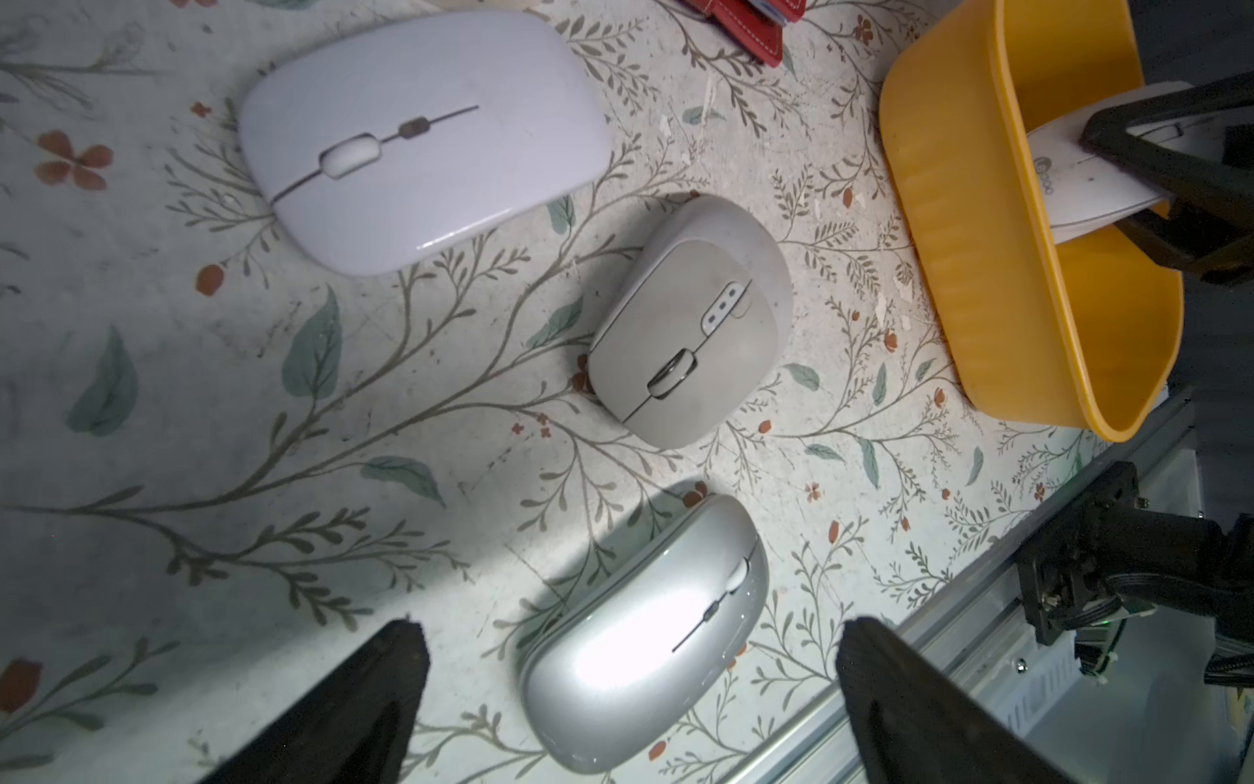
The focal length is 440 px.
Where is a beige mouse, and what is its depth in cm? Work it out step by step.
Location: (692, 326)
Endpoints: (625, 426), (765, 231)
Span in pixels = √((765 − 625)² + (426 − 231)²) = 240 px
True span ≈ 8.8 cm
Depth = focal length × true span / span in pixels = 440 × 8.8 / 240 = 16.1 cm
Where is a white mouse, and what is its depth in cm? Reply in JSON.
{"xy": [421, 136], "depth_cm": 12.3}
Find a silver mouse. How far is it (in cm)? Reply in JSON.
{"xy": [650, 685], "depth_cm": 15.4}
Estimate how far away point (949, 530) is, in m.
0.28
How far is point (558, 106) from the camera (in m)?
0.15
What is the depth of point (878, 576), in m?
0.24
